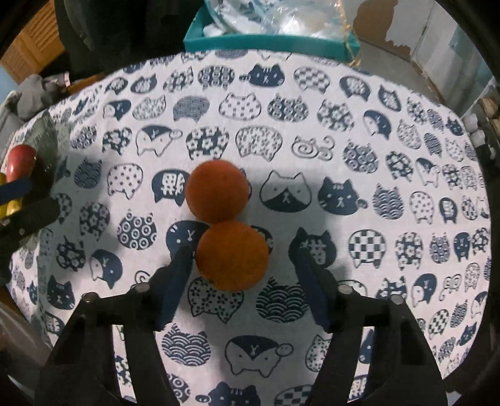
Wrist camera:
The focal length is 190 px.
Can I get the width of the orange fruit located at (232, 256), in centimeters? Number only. 4.4
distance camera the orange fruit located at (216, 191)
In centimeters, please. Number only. 11.9
